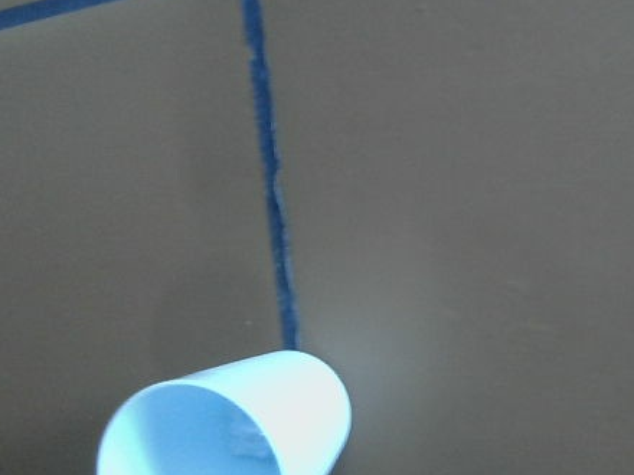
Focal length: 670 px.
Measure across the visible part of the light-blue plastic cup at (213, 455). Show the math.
True size ≈ 9.0 cm
Edges: (98, 455), (337, 455)
Size in the image = 337 - 98 = 239 px
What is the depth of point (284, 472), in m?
0.221
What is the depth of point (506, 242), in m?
0.280
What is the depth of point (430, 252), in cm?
28.9
